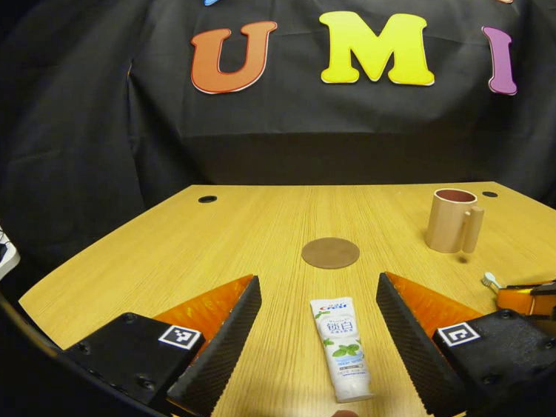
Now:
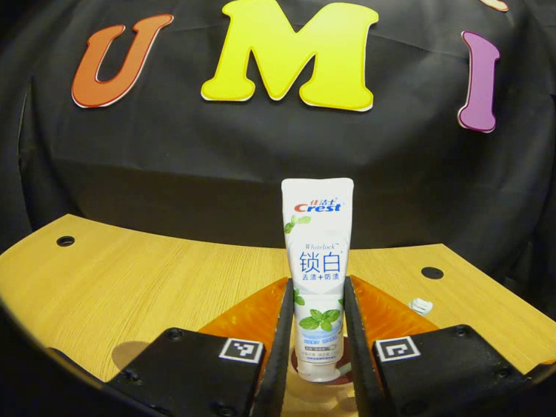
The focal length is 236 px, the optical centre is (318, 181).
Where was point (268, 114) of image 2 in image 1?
[370, 90]
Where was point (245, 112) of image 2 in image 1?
[354, 90]
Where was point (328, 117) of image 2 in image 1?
[407, 90]
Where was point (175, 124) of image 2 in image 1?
[305, 99]
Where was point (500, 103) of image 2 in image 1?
[518, 74]
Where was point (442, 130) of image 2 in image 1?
[479, 95]
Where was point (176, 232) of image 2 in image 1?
[306, 178]
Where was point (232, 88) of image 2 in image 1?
[344, 74]
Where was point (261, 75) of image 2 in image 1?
[362, 65]
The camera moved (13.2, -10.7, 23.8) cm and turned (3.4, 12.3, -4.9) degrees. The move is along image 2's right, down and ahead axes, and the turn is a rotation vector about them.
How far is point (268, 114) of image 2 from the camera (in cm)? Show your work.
Same point in image 1: (370, 90)
Lens distortion: too large to triangulate
Estimated depth ≈ 42.1 cm
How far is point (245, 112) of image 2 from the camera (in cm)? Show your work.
Same point in image 1: (354, 90)
Lens distortion: too large to triangulate
Estimated depth ≈ 41.5 cm
